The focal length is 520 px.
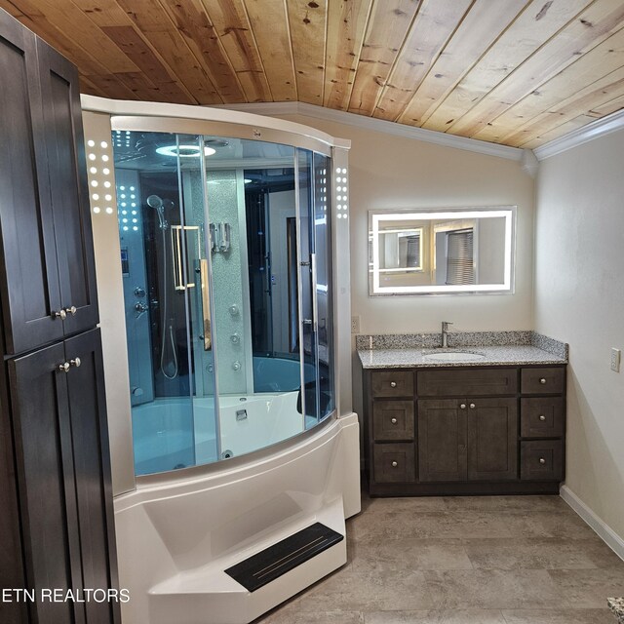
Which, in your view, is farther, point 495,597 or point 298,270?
point 298,270

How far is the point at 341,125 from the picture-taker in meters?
3.57

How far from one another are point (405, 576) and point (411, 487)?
0.87m

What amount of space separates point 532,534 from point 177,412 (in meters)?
2.09

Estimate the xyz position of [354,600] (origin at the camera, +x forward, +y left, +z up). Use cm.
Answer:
(244, -20, -135)

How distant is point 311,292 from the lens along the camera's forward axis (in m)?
2.97

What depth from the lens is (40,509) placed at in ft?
3.97

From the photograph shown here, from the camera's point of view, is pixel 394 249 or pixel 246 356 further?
pixel 394 249

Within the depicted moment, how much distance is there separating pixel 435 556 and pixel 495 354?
1383 mm

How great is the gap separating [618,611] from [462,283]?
111 inches

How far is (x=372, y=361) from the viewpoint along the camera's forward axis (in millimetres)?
3387

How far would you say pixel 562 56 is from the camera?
1.94 m

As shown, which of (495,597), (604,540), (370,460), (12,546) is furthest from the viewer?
(370,460)

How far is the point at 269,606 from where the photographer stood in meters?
2.36

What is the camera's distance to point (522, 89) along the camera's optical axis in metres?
2.37

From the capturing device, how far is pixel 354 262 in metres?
3.71

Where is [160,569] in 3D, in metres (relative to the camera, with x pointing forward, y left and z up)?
(2.23, 0.65, -1.10)

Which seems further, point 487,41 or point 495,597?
point 495,597

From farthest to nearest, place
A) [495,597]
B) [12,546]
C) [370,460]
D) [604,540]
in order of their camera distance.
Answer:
[370,460], [604,540], [495,597], [12,546]

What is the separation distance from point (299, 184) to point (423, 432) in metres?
1.74

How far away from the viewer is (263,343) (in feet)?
9.82

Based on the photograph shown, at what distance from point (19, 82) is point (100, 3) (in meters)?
0.87

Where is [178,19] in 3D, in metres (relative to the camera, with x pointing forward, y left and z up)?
(1.99, 0.51, 1.11)
